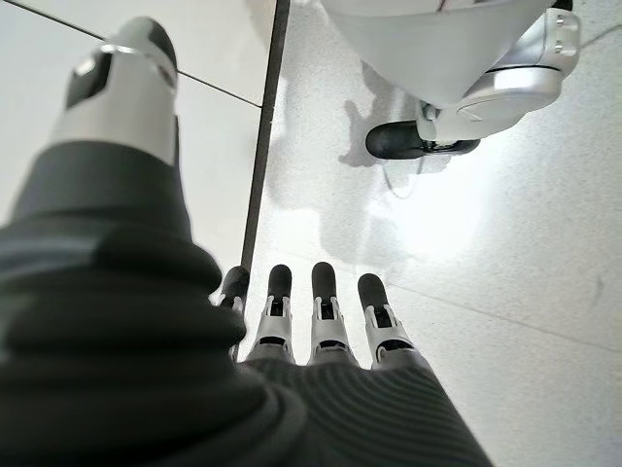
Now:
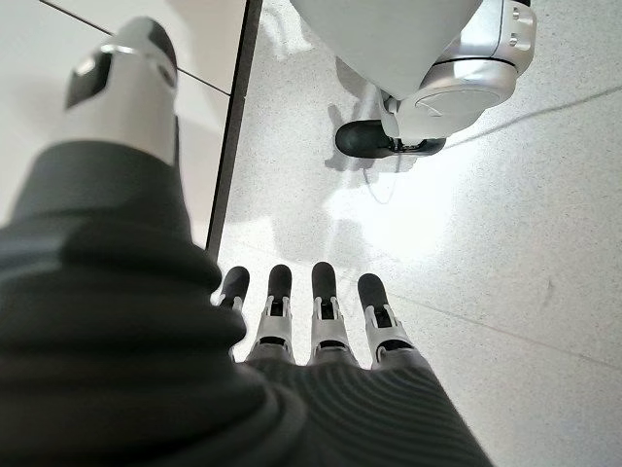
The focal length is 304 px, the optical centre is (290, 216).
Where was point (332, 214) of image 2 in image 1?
[365, 217]
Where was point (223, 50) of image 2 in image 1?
[254, 65]
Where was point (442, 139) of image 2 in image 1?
[478, 139]
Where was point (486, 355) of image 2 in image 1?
[532, 357]
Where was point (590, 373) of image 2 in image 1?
out of view
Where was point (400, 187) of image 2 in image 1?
[434, 187]
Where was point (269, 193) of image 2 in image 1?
[300, 198]
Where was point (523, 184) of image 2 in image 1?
[566, 179]
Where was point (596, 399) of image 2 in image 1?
out of view
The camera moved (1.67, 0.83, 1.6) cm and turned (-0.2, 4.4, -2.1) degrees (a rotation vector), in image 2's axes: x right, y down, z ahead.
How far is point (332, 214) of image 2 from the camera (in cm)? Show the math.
Same point in image 1: (365, 217)
Lens distortion: small
With the camera's turn undone = (365, 217) rotated by (0.2, -4.4, 2.1) degrees = (341, 218)
Shift in x = 341 - 332 = 9 px, too small to triangulate
Depth ≈ 60.7 cm
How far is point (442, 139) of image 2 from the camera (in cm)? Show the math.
Same point in image 1: (478, 139)
Lens distortion: small
With the camera's turn undone = (478, 139) rotated by (0.2, -4.4, 2.1) degrees = (450, 147)
Shift in x = 450 - 442 = 8 px, too small to triangulate
Depth ≈ 51.3 cm
